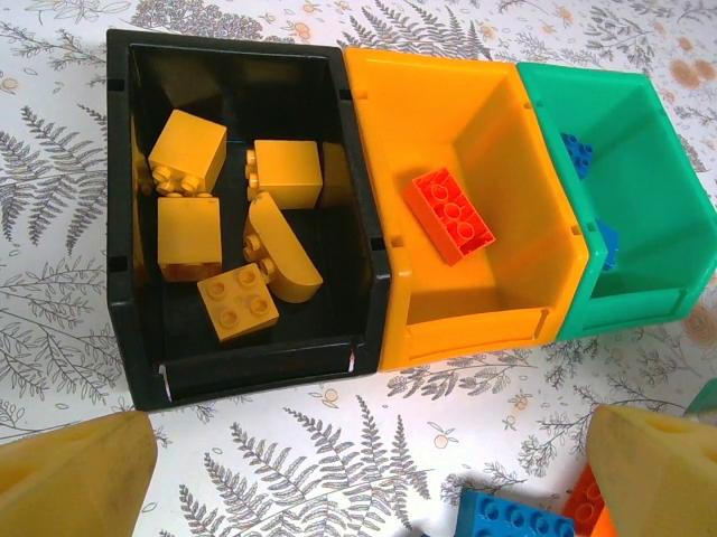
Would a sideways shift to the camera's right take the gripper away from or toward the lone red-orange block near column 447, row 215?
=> Toward
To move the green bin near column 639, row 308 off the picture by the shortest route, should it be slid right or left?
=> Right
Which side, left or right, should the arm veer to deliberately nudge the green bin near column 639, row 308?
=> Right
